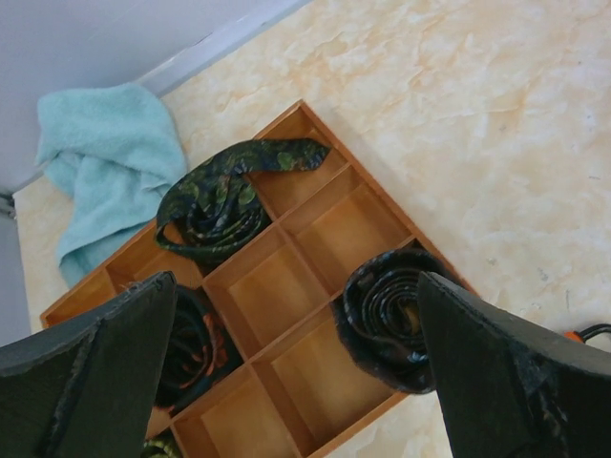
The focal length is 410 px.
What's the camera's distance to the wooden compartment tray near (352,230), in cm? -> around 38.5 centimetres
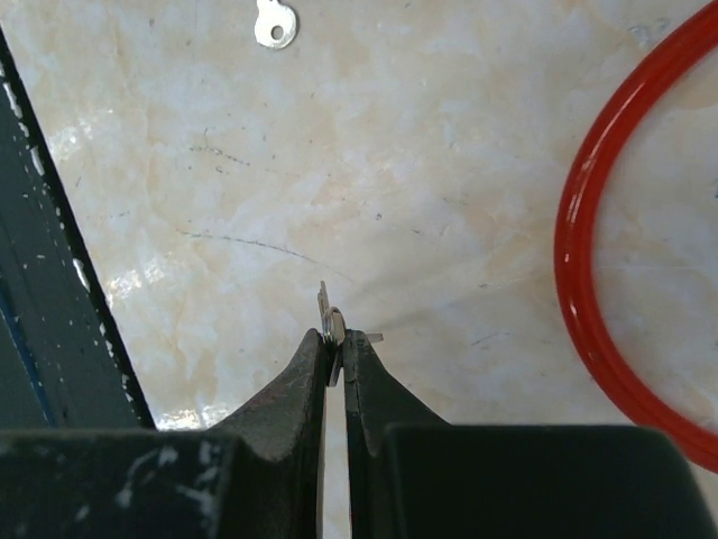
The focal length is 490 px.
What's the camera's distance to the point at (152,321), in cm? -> around 24.8 centimetres
